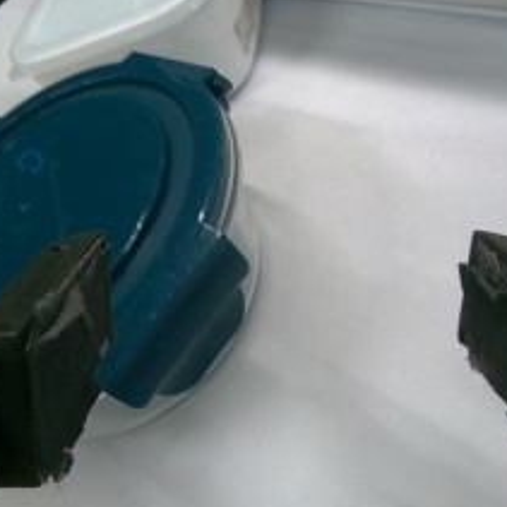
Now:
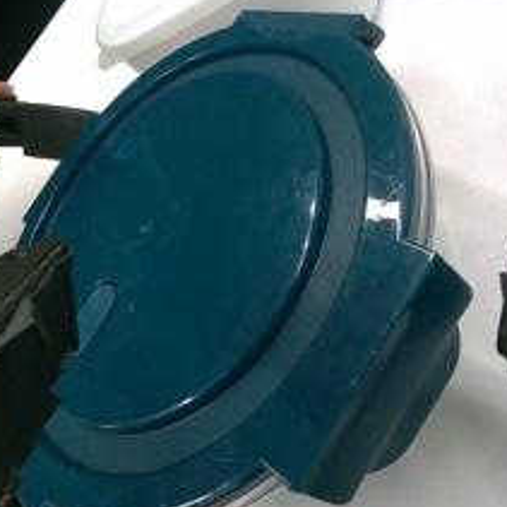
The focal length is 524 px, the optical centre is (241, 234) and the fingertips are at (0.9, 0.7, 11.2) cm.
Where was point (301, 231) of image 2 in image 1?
[138, 216]
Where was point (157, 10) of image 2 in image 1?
[66, 39]
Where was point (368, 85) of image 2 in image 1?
[206, 121]
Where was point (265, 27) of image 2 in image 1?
[145, 66]
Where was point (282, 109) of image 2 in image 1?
[145, 130]
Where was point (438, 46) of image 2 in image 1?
[289, 106]
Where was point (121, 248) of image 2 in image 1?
[1, 221]
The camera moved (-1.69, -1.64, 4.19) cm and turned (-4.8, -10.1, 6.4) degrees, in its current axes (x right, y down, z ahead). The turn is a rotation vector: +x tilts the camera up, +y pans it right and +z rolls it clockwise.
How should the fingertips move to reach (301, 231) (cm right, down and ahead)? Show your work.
In image 1: (138, 216)
Lens distortion: small
With the camera's turn undone = (138, 216) rotated by (4.8, 10.1, -6.4) degrees = (227, 179)
Shift in x = 227 − 301 = -74 px
Pixels from centre = 227 − 241 = -14 px
Depth = (focal length × move right − pixels from centre × move ahead) ÷ shift = (524 × (-1.69) − (-14) × 4.19) ÷ (-74) = (-885.56 − (-58.66)) ÷ (-74) = -826.9 ÷ (-74) = 11.2 cm
Right of the camera = (x − centre x) × depth ÷ focal length = (301 − 241) × 11.2 ÷ 524 = 1.3 cm
Down from the camera = (y − centre y) × depth ÷ focal length = (231 − 234) × 11.2 ÷ 524 = -0.1 cm
From the fingertips = (right, down, depth) − fingertips = (1.3, -0.1, 11.2) − (0.9, 0.7, 11.2) = (0.4, -0.8, 0.0) cm
Between the fingers? yes
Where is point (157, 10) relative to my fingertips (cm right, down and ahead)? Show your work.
In image 1: (66, 39)
Lens distortion: small
With the camera's turn undone = (66, 39) rotated by (4.8, 10.1, -6.4) degrees = (137, 13)
Shift in x = 137 − 157 = -20 px
Pixels from centre = 137 − 241 = -104 px
Depth = (focal length × move right − pixels from centre × move ahead) ÷ shift = (524 × (-1.69) − (-104) × 4.19) ÷ (-20) = (-885.56 − (-435.76)) ÷ (-20) = -449.8 ÷ (-20) = 22.5 cm
Right of the camera = (x − centre x) × depth ÷ focal length = (157 − 241) × 22.5 ÷ 524 = -3.6 cm
Down from the camera = (y − centre y) × depth ÷ focal length = (10 − 234) × 22.5 ÷ 524 = -9.6 cm
From the fingertips = (right, down, depth) − fingertips = (-3.6, -9.6, 22.5) − (0.9, 0.7, 11.2) = (-4.5, -10.3, 11.3) cm
Between the fingers? no
